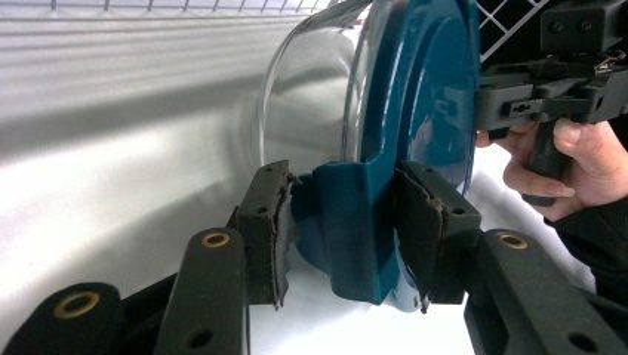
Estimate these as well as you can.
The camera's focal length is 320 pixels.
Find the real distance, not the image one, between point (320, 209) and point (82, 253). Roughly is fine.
Approximately 8 centimetres.
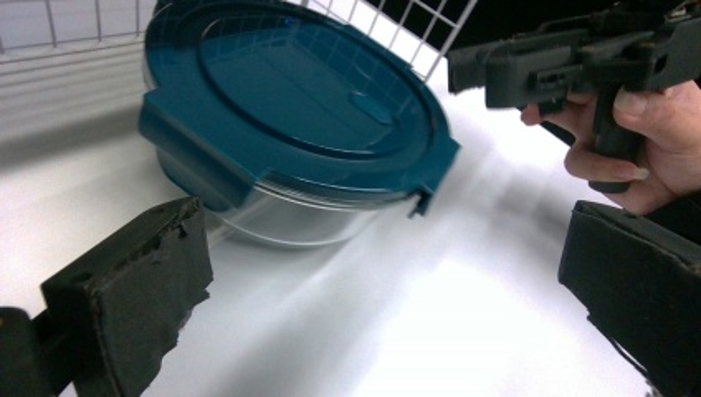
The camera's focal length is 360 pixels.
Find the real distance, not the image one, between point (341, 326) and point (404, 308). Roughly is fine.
Approximately 4 centimetres.
